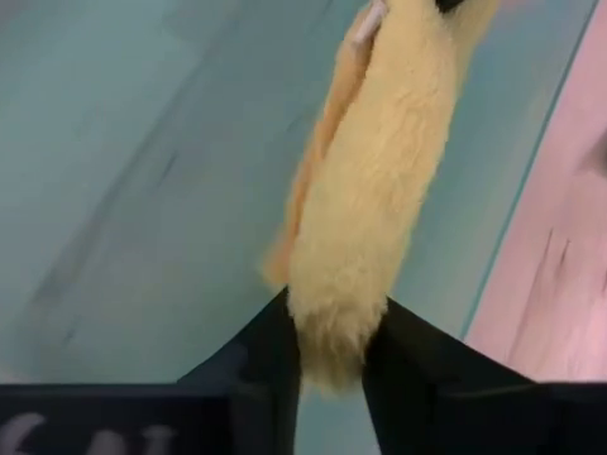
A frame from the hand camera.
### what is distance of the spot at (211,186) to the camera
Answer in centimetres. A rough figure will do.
around 16 cm

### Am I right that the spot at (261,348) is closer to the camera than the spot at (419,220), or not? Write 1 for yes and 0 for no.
1

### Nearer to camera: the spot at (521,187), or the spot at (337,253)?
the spot at (337,253)

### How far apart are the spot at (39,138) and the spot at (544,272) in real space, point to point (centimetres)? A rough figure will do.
around 22 cm

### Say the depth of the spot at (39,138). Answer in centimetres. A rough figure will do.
around 15 cm

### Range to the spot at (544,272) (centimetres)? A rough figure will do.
around 19 cm

